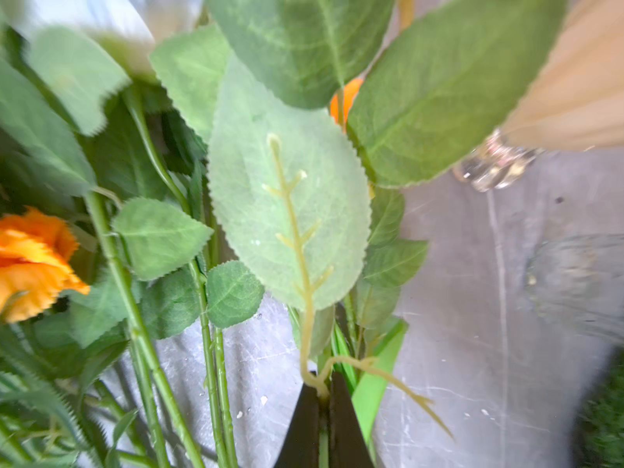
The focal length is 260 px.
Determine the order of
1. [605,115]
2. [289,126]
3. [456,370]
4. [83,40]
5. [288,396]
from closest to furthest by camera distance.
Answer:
[289,126] → [83,40] → [605,115] → [288,396] → [456,370]

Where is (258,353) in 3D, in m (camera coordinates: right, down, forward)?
(-0.037, 0.078, 0.186)

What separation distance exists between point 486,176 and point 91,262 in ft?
0.878

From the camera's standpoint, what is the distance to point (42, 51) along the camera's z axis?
0.317 feet

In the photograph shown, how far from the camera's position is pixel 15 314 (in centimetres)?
11.2

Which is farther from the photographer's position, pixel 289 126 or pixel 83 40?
pixel 83 40

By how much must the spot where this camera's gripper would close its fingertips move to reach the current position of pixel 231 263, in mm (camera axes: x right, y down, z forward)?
(-47, -36, 50)

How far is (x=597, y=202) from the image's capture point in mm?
243

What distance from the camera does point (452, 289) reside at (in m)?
0.214

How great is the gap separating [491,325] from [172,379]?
24.9cm

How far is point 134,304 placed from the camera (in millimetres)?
135

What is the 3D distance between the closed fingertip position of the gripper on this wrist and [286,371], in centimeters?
10.5

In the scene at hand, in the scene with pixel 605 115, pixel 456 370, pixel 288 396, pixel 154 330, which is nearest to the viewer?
pixel 605 115

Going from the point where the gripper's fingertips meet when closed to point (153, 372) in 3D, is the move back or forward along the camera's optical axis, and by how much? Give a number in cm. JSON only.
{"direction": "forward", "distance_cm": 4.7}

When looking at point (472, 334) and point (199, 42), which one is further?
point (472, 334)

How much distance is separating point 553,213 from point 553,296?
0.244 ft

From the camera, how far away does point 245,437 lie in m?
0.183

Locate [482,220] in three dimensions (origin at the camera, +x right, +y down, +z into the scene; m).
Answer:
(0.146, -0.010, 0.221)

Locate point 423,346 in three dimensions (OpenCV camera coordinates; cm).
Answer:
(9.0, 8.4, 20.8)

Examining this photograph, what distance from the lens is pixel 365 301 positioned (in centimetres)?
18.9

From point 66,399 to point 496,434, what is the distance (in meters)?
0.301

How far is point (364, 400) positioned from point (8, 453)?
0.619 ft

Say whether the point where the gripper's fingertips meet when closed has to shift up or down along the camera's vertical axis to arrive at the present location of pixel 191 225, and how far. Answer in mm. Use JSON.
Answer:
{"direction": "up", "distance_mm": 54}

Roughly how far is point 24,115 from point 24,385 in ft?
0.371

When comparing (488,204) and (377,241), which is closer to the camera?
(377,241)

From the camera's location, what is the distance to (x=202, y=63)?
0.076 metres

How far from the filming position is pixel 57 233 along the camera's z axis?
0.394ft
